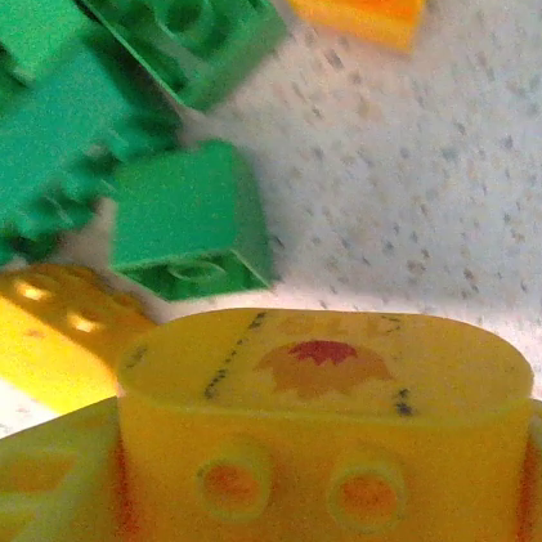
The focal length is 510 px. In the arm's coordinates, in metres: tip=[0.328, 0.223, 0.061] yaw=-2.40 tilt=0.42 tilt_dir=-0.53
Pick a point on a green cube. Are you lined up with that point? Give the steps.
Green cube: at (188, 214)
Going straight down, the gripper lands at: (323, 425)
Error right in the image ≈ -0.034 m
Error up in the image ≈ 0.039 m
Image right, in the arm's axes = (cos(yaw), sin(yaw)) = (cos(-2.40), sin(-2.40)) = (-0.737, -0.675)
Image up, in the arm's axes = (-sin(yaw), cos(yaw)) = (0.675, -0.737)
Move = error right * image right + error up * image up = -0.034 * (-0.737, -0.675) + 0.039 * (0.675, -0.737) = (0.051, -0.006) m
Target = tip + move = (0.328, 0.223) + (0.051, -0.006) = (0.379, 0.217) m
Length of the move = sqrt(0.051^2 + (-0.006)^2) = 0.051 m
Lined up (within 0.02 m)? 0.051 >= 0.02, so no
